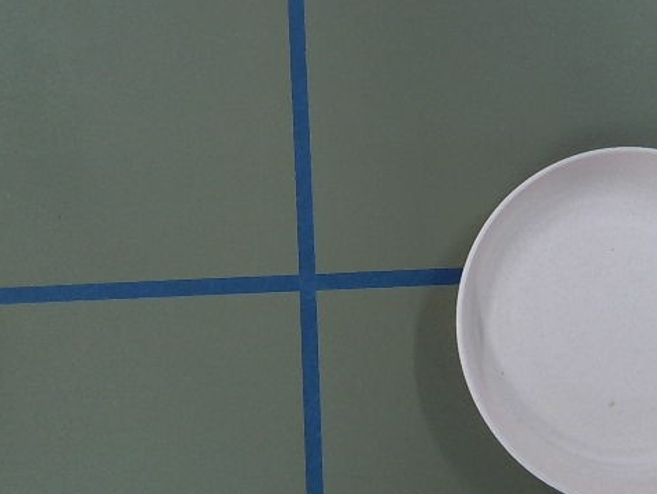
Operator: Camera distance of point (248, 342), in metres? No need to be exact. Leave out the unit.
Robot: 0.40
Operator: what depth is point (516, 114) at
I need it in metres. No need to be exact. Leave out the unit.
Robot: 0.40
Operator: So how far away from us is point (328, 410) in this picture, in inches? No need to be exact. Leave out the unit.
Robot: 16
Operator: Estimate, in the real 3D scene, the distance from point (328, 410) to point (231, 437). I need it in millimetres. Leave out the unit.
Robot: 62
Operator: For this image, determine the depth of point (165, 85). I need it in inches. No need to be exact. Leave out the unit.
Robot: 16
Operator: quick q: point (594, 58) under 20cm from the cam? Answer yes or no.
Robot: no
